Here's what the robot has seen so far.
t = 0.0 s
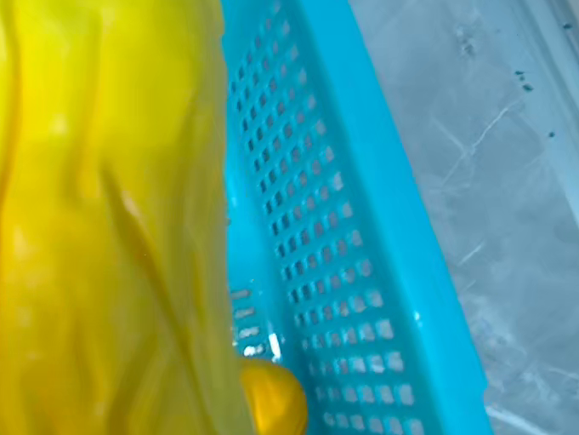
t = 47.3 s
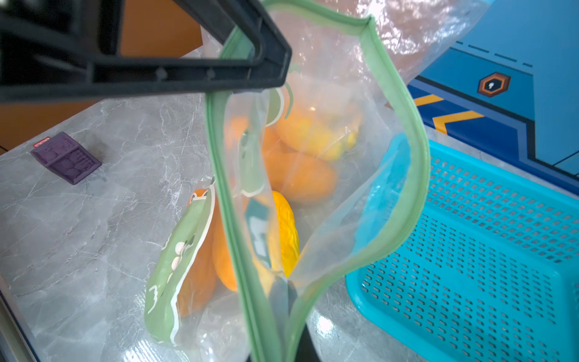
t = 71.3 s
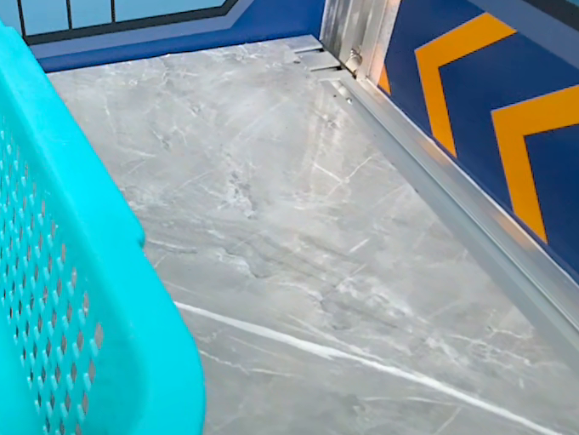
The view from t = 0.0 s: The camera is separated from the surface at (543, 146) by 345 mm.
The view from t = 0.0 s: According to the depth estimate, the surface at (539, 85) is 361 mm from the camera.
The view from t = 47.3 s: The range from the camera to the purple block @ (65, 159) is 343 mm.
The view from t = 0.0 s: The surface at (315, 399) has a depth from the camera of 292 mm.
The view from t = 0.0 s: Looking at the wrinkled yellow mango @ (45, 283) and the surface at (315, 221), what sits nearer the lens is the wrinkled yellow mango @ (45, 283).
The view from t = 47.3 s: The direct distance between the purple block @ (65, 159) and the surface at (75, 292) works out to 204 mm.
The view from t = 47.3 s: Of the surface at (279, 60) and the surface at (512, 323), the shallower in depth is the surface at (279, 60).
